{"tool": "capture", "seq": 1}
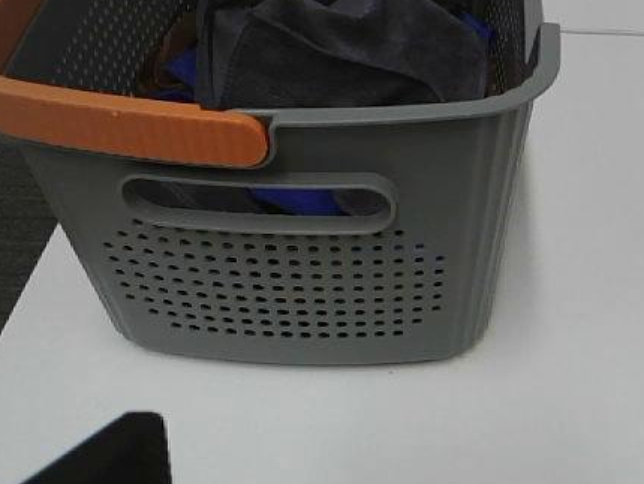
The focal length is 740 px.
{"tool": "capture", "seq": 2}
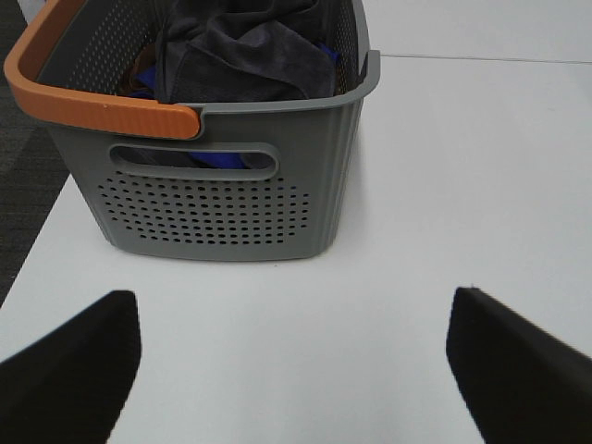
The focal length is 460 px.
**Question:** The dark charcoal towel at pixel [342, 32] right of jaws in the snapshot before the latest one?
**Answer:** nope

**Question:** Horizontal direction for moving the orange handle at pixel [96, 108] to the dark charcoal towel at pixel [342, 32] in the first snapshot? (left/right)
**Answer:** right

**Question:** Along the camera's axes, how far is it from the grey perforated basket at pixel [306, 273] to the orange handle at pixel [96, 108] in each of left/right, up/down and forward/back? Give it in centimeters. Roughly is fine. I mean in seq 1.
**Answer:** left 7 cm, then up 6 cm, then back 8 cm

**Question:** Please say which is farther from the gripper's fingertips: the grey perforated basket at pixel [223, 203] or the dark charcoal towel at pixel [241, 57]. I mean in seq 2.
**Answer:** the dark charcoal towel

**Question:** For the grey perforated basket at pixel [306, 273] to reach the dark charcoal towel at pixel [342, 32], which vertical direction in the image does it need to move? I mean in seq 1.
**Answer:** up

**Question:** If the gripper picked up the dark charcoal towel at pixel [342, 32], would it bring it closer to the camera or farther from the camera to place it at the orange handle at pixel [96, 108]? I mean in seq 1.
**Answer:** closer

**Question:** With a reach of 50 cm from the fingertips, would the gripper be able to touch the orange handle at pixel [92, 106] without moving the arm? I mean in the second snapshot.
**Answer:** yep

